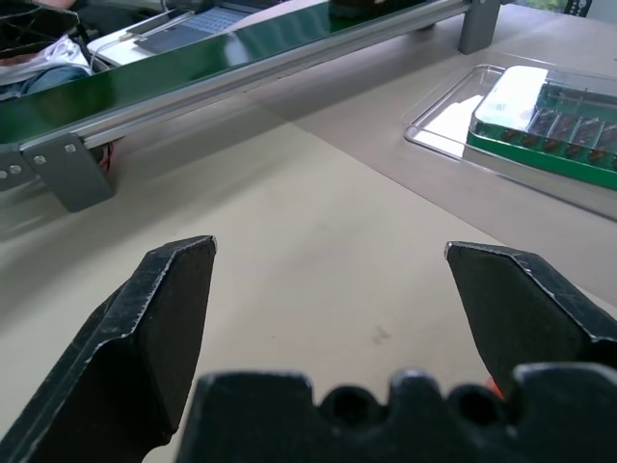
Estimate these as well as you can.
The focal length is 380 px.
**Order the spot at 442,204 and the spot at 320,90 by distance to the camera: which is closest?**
The spot at 442,204

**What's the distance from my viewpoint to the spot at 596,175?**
27.0 cm

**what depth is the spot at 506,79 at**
35.1 cm

